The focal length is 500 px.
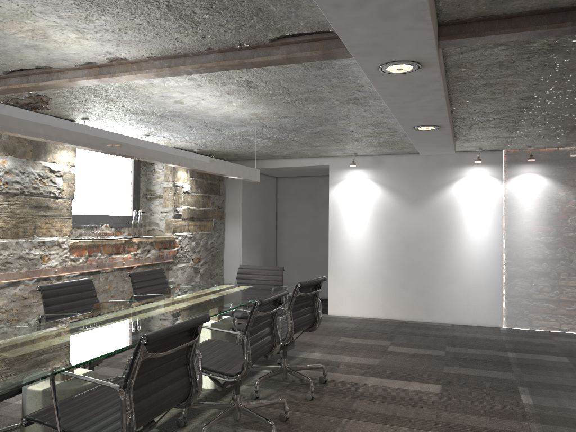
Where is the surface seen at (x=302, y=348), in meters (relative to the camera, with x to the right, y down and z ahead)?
(0.14, 1.32, 4.96)

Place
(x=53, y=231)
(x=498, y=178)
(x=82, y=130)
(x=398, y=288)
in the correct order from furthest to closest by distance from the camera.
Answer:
(x=398, y=288) → (x=498, y=178) → (x=53, y=231) → (x=82, y=130)

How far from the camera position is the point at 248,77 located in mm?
3091

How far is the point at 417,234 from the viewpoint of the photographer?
20.9ft

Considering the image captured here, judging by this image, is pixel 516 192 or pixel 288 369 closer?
pixel 288 369

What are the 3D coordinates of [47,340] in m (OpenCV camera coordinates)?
(-1.10, 0.57, 2.28)

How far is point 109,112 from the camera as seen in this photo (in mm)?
4131

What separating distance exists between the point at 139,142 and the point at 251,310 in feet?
3.90

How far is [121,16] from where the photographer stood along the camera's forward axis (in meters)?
2.17

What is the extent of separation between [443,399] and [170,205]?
12.6 feet

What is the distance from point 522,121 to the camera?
394cm

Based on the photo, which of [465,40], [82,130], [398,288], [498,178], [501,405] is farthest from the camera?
[398,288]

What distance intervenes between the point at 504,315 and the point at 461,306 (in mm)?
584

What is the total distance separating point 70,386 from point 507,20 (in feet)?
8.35

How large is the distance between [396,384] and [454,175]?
127 inches

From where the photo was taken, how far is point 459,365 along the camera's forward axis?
14.4 ft

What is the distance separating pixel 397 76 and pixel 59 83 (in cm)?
194

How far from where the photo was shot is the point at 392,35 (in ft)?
6.58

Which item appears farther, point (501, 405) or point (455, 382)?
point (455, 382)

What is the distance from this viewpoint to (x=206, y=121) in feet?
14.6

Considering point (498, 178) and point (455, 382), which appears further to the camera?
point (498, 178)

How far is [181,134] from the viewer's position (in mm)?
5169

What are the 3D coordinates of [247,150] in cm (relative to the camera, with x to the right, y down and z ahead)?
(-51, -82, 628)
